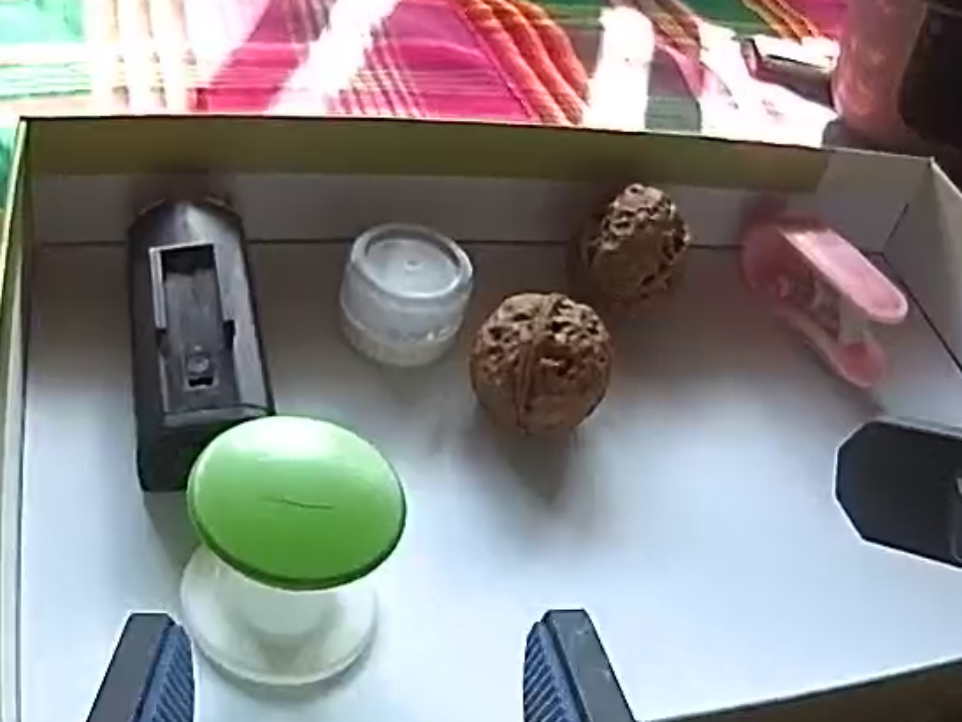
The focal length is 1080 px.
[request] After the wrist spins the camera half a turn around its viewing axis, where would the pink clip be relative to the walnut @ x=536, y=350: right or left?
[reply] left
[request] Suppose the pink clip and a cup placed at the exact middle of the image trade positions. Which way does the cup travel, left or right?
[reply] right
